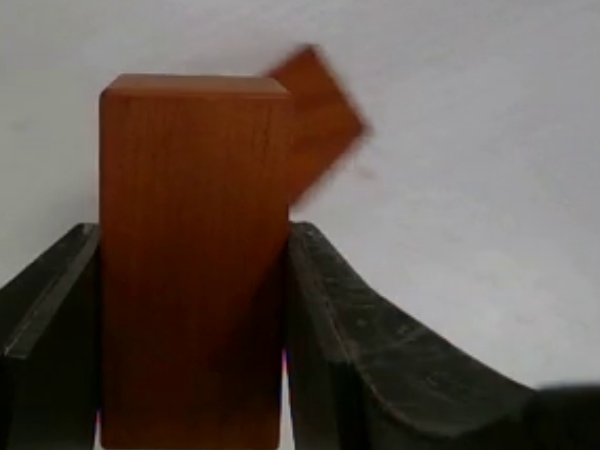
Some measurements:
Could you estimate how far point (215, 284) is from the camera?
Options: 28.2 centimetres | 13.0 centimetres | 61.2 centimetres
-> 13.0 centimetres
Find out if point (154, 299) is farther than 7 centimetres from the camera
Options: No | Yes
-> Yes
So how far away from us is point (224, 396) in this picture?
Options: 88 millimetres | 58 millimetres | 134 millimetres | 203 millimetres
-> 134 millimetres
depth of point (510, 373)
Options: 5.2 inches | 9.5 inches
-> 9.5 inches
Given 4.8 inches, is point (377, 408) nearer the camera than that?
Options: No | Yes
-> Yes
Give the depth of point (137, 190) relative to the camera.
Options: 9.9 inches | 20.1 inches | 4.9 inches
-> 4.9 inches
